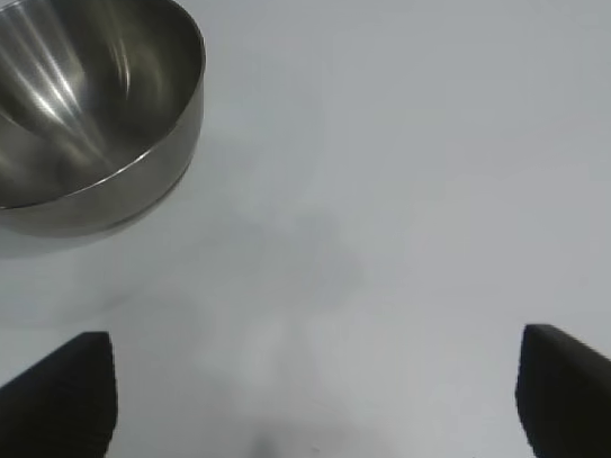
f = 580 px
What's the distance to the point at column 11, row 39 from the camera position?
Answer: The camera is 0.442 metres from the point at column 11, row 39.
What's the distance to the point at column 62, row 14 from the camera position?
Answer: The camera is 0.454 metres from the point at column 62, row 14.
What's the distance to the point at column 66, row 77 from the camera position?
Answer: The camera is 0.469 metres from the point at column 66, row 77.
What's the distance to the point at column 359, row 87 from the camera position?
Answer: The camera is 0.497 metres from the point at column 359, row 87.
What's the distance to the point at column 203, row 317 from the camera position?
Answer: The camera is 0.371 metres from the point at column 203, row 317.
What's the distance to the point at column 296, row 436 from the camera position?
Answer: The camera is 0.325 metres from the point at column 296, row 436.
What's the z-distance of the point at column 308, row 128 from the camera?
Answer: Depth: 0.470 metres.
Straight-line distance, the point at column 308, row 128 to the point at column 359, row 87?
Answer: Straight line: 0.066 metres.
